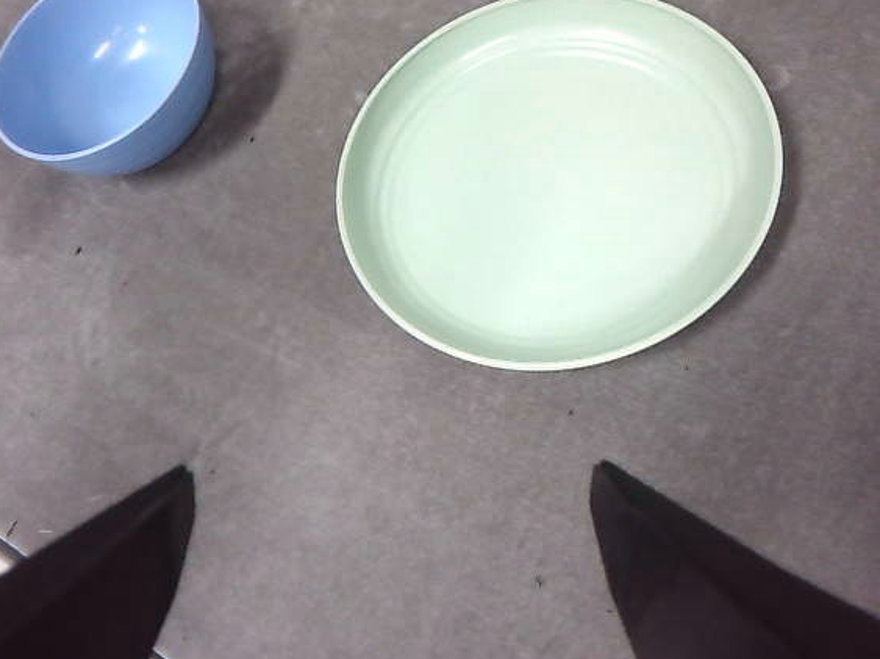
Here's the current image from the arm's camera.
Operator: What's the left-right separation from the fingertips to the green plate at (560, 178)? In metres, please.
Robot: right: 0.083 m
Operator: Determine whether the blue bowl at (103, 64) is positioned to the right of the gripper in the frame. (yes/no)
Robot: no
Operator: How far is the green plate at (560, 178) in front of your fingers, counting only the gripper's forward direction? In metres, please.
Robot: 0.247 m
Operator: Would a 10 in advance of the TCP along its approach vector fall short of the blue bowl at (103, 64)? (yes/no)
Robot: yes
